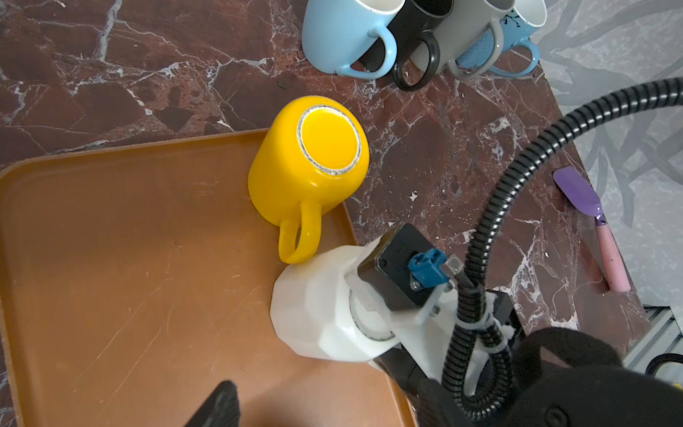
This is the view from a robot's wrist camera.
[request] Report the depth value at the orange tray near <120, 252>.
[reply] 242 millimeters.
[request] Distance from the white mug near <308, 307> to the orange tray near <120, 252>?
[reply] 152 millimeters.
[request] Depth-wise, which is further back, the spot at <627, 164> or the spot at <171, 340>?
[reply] The spot at <627, 164>.
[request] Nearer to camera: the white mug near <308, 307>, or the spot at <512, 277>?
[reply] The white mug near <308, 307>.
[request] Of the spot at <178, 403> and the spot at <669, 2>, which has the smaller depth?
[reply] The spot at <178, 403>.
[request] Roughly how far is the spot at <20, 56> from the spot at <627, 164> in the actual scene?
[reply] 857 millimeters.
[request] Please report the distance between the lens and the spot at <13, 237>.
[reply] 215 millimeters.
